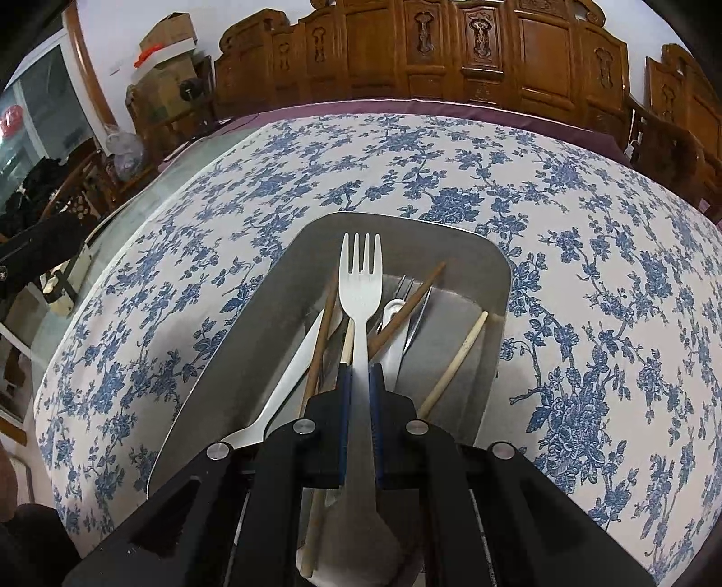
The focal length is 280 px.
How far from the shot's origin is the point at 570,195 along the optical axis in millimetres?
228

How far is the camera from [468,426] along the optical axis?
0.417 feet

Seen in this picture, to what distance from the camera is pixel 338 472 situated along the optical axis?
64mm

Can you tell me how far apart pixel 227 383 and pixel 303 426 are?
76mm

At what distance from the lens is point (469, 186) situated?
0.833ft

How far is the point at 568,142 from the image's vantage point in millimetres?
530

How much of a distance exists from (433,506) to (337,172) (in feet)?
1.103

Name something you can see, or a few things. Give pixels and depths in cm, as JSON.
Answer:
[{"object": "white plastic fork", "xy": [361, 289], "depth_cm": 15.6}, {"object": "grey metal tray", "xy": [280, 289], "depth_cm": 15.8}]

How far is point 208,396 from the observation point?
12.1 cm

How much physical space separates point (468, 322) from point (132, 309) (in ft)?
1.111

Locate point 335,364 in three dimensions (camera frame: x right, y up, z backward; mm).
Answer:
(-14, -36, -164)

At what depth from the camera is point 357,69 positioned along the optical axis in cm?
86.7

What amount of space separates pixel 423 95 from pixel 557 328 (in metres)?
1.084

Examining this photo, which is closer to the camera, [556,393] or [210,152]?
[556,393]

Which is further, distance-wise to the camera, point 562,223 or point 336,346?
point 562,223

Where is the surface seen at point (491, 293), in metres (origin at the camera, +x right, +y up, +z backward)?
(0.076, 0.007, -0.148)

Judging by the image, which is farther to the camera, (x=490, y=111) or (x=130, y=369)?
(x=490, y=111)

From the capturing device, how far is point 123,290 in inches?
10.64
